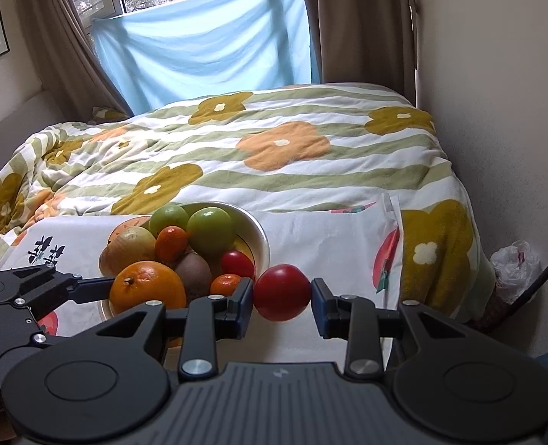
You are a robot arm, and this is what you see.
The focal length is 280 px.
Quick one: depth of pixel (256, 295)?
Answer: It's 13.8 cm away.
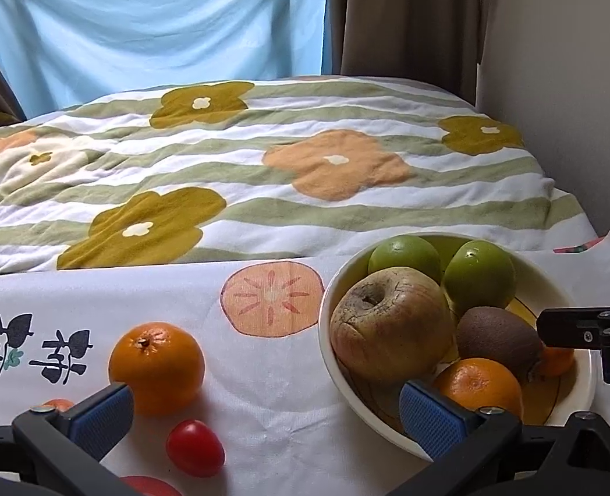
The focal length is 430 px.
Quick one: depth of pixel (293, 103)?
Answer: It's 108.6 cm away.
